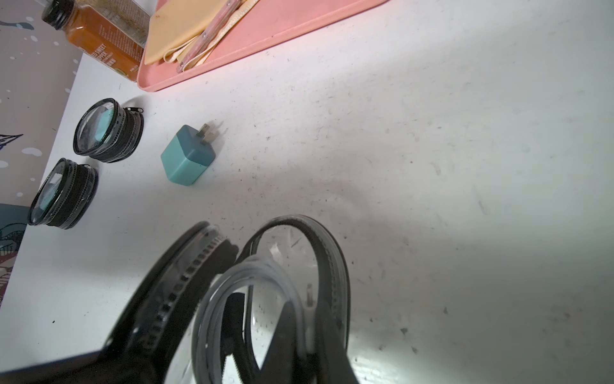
- If the pink tray @ (278, 20) had to go to where the teal adapter @ (188, 155) is, what would the move be in the camera's left/right, up/down and forward/back directions? Round it.
- Left by 3 inches; down by 5 inches; back by 1 inch.
- Is the teal adapter wider than what fits between fingers that open to 0.99 inches?
- Yes.
